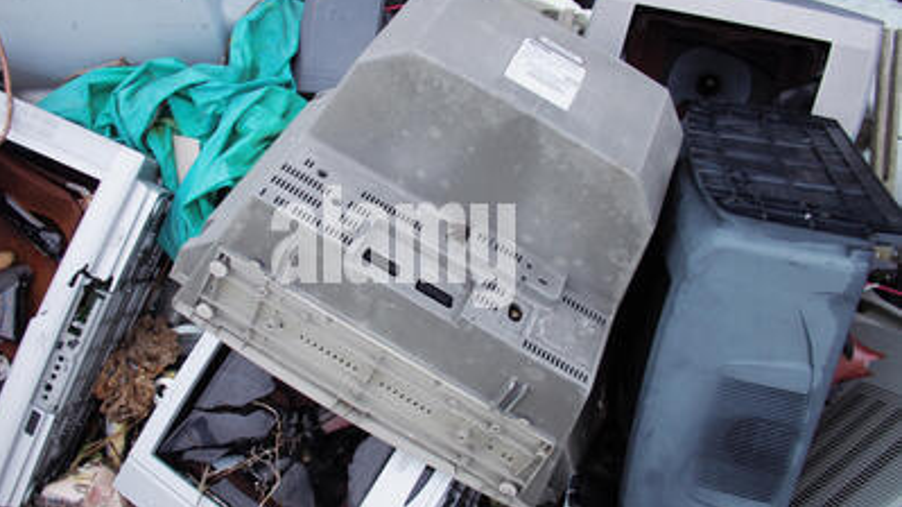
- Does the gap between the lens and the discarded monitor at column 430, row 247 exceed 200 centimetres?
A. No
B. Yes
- A
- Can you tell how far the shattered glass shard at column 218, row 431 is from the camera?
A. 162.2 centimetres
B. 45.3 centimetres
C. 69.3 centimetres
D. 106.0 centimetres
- D
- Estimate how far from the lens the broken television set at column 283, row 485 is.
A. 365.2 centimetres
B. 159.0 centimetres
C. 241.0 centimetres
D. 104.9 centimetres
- D
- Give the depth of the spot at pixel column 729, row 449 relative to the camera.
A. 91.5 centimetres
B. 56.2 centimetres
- A
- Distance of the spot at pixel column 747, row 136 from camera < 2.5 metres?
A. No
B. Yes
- B
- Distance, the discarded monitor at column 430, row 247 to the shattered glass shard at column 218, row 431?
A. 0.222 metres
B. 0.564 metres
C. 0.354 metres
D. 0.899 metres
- C
